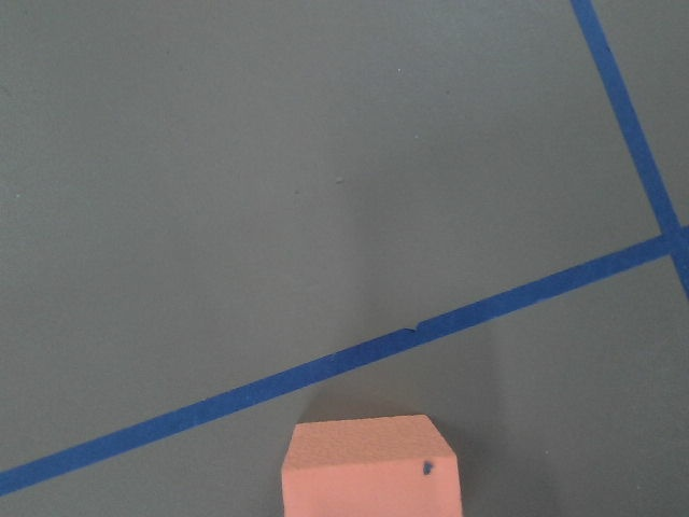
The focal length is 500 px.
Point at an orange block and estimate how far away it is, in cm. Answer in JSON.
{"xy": [389, 465], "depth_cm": 17.0}
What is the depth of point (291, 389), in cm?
23.0
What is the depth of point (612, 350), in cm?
23.4
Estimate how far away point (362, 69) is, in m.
0.240
